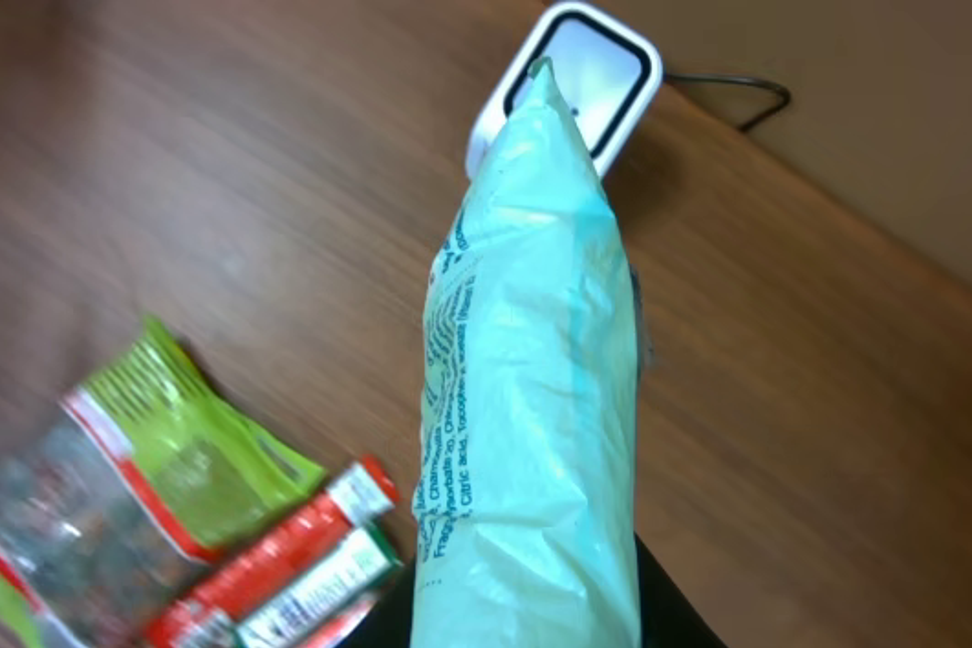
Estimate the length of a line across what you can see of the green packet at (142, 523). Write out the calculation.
True span: about 12.1 cm
Edges: (53, 425), (192, 579)
Span in pixels = sqrt((192 - 53)^2 + (579 - 425)^2) = 207 px
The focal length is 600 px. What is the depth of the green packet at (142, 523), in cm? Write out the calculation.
Distance = focal length * true span / span in pixels = 600 * 12.1 / 207 = 35.1 cm
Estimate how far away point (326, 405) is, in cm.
38.3
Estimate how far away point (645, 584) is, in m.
0.069
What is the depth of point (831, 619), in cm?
39.1
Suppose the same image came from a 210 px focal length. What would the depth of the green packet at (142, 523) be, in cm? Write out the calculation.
Distance = focal length * true span / span in pixels = 210 * 12.1 / 207 = 12.3 cm
